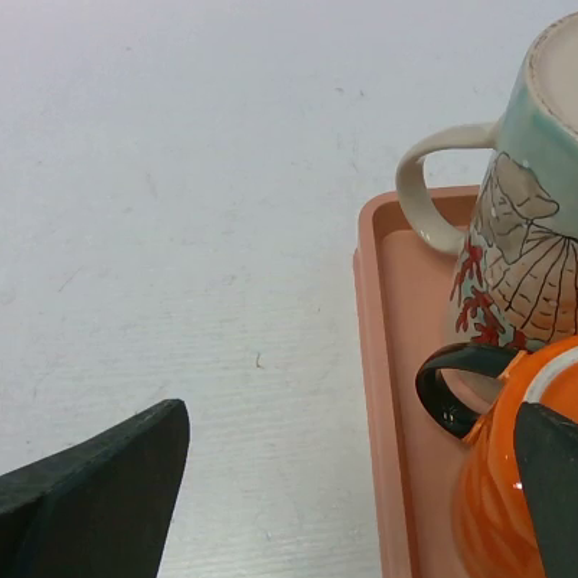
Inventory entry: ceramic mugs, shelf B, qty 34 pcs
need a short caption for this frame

Upturned mugs on a pink tray

gripper pushed 2.2 cm where it points... still short of the salmon-pink plastic tray @ (379, 433)? True or false?

True.

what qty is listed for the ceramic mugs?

The listed quantity is 34 pcs.

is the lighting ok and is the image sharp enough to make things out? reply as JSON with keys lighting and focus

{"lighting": "bright enough to see clearly", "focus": "reasonably sharp"}

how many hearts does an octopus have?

Three hearts

Can you confirm the jaws are lined up with the salmon-pink plastic tray @ (379, 433) to within 3.9 cm? True or false?

False.

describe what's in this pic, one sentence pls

Two upside-down mugs, one pale with a seashell and coral design and one orange with a black handle, sit on a salmon-pink tray on a white surface, with dark gripper fingers at the lower edges.

